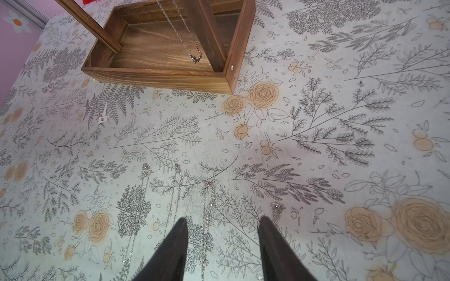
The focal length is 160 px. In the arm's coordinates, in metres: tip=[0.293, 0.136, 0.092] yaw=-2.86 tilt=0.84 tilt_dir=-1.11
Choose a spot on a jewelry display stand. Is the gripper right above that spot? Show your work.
Jewelry display stand: at (138, 54)
Where the gripper would land: (237, 216)
Error right in the picture ≈ -0.185 m
Error up in the picture ≈ 0.260 m
Picture right, in the arm's axes = (cos(yaw), sin(yaw)) = (cos(-2.86), sin(-2.86)) = (-0.961, -0.278)
Picture up, in the arm's axes = (-sin(yaw), cos(yaw)) = (0.278, -0.961)
Move = error right × picture right + error up × picture up = -0.185 × (-0.961, -0.278) + 0.260 × (0.278, -0.961) = (0.250, -0.198) m
Goal = tip + move = (0.293, 0.136) + (0.250, -0.198) = (0.543, -0.062) m
Length of the move = √(0.250² + (-0.198)²) = 0.319 m
Lined up (within 0.02 m)? 0.319 ≥ 0.02, so no
